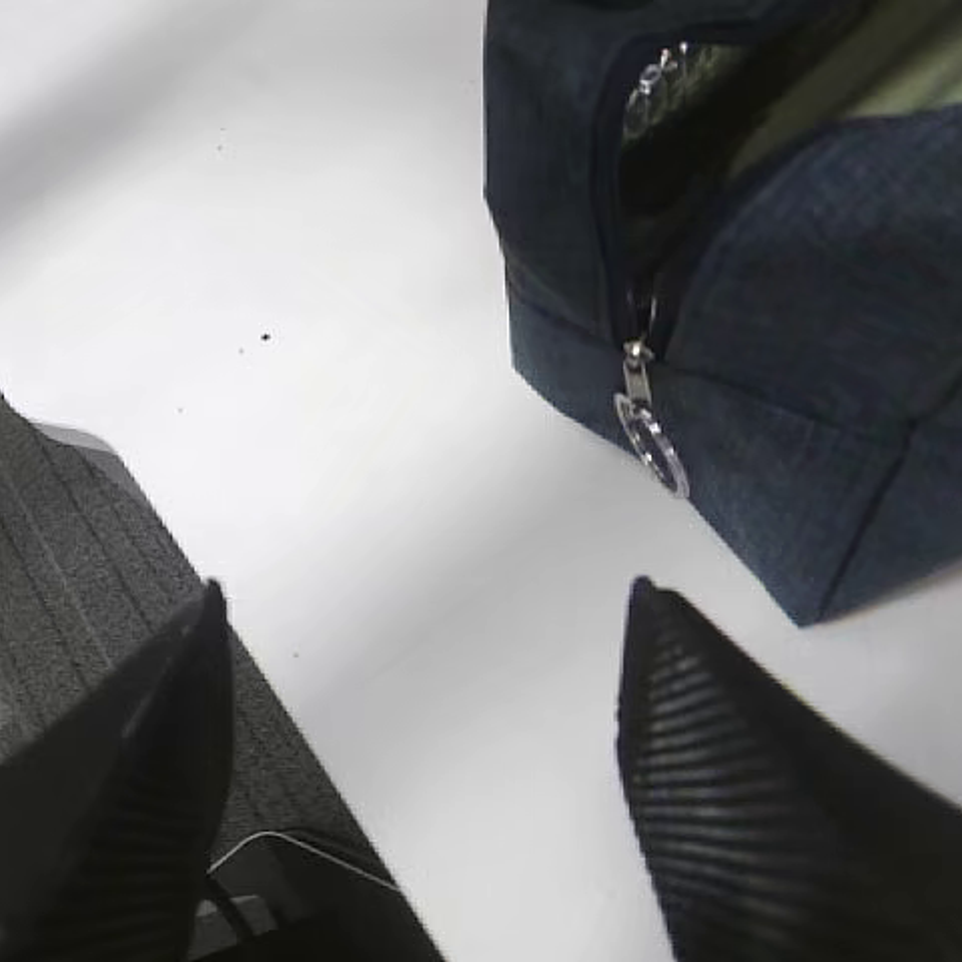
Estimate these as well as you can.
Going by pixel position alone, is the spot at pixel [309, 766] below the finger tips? Yes.
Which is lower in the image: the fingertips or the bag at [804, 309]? The fingertips.
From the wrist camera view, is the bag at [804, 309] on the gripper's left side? No.
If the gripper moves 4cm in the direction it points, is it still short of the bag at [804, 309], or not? Yes.
